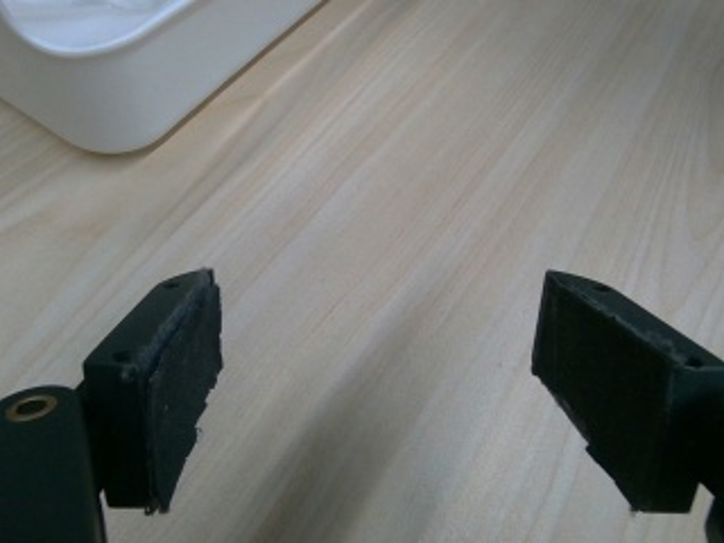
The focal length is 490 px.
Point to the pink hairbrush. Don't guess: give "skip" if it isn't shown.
skip

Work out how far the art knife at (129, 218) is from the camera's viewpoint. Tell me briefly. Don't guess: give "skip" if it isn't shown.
skip

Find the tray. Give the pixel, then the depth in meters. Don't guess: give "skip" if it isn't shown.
(98, 96), 0.144 m

